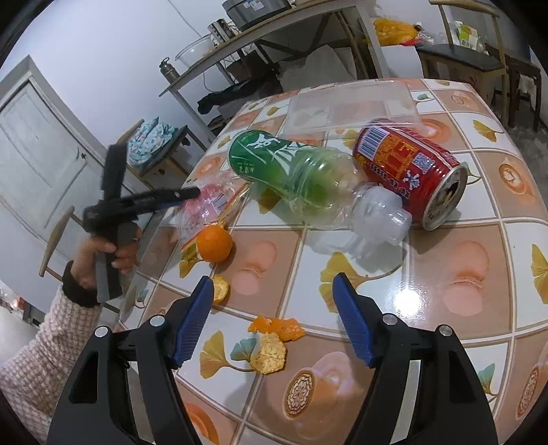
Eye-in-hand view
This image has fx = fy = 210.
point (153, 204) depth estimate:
230 mm.
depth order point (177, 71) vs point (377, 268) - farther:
Point (177, 71).
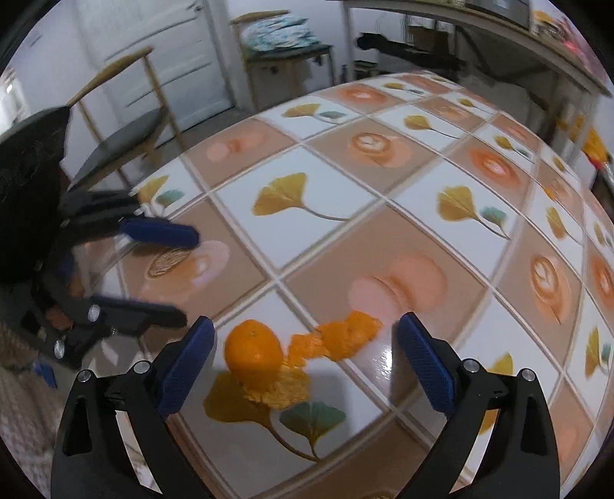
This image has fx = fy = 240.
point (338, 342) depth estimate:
120 mm.
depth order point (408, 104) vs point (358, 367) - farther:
Point (408, 104).
